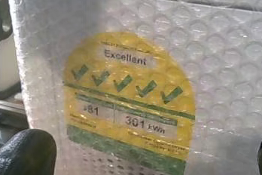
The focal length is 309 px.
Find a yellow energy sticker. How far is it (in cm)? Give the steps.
Pixel: (129, 105)
Edges: (63, 73), (194, 119)
Size in pixels = √((194 - 63)² + (119 - 73)²) = 139 px
True size ≈ 8.3 cm
Depth = focal length · true size / size in pixels = 309 · 8.3 / 139 = 18.5 cm
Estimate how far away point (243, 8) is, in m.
0.126
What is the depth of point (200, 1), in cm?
13.0
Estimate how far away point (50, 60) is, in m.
0.186
